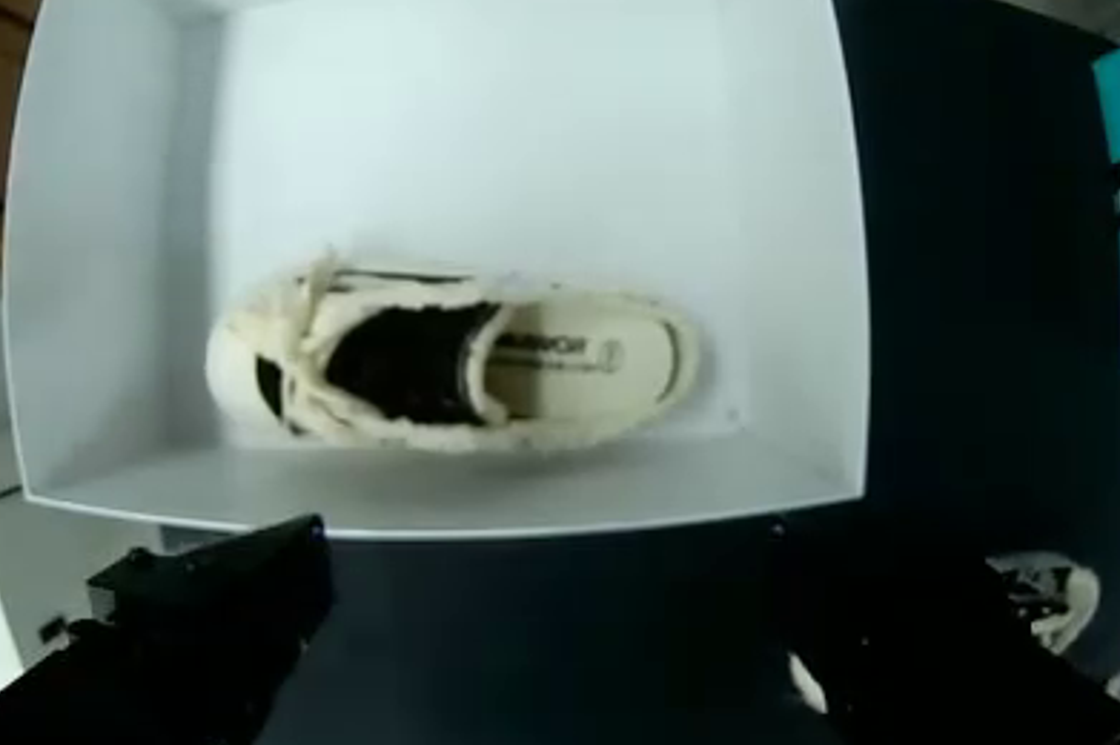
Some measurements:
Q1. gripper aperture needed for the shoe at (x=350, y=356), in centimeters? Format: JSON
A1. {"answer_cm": 7.3}

